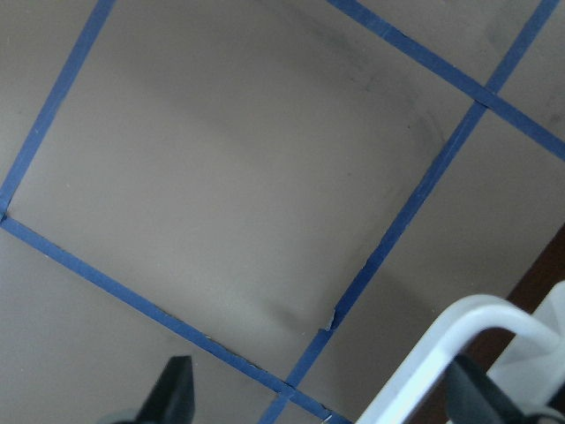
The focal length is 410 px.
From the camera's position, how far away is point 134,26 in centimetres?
26.2

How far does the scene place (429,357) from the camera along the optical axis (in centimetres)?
16.6

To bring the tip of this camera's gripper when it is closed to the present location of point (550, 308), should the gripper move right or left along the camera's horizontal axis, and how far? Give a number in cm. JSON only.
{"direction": "right", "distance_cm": 10.9}

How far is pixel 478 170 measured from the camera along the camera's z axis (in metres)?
0.273

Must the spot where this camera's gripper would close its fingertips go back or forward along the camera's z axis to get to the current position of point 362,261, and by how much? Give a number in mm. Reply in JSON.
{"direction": "forward", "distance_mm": 123}

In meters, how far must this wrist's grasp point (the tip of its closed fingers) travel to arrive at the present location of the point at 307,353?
0.140

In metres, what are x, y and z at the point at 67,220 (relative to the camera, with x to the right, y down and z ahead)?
(-0.152, 0.008, 0.281)

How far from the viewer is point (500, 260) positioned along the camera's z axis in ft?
0.923

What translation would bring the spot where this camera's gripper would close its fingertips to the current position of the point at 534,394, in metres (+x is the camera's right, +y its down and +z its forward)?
(0.091, 0.016, 0.007)

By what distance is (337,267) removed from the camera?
28.3 cm

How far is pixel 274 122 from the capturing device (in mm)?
270

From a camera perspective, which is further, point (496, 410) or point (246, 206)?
point (246, 206)

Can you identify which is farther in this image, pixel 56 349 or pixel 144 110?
pixel 56 349

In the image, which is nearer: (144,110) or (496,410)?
(496,410)

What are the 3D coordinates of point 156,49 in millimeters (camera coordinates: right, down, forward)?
(-85, -103, 264)

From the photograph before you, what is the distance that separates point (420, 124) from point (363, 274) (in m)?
0.108

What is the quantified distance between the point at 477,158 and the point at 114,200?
0.808 ft

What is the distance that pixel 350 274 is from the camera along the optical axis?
0.932 ft

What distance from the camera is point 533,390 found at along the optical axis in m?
0.167

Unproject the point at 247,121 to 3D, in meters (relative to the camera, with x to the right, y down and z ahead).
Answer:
(-0.026, -0.058, 0.270)

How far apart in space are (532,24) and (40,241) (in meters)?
0.359

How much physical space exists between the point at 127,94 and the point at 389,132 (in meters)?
0.175

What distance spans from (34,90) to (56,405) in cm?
22.7

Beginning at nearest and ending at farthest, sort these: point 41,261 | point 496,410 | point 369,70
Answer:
1. point 496,410
2. point 369,70
3. point 41,261

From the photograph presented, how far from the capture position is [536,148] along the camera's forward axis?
271 mm

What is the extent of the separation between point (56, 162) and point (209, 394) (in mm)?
196

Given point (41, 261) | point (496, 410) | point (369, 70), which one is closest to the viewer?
point (496, 410)
